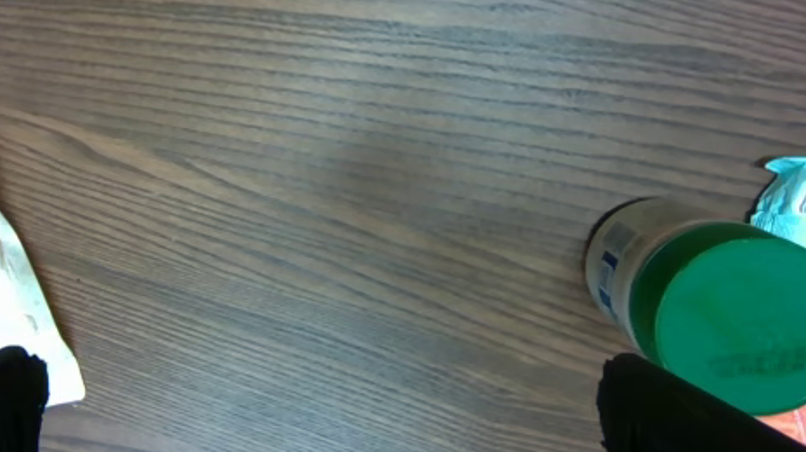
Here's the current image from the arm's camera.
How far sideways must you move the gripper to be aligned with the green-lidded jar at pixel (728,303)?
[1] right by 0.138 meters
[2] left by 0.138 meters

1

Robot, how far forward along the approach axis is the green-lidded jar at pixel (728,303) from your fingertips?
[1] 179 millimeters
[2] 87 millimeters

2

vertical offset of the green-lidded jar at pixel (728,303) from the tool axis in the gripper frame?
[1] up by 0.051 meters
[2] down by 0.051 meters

2

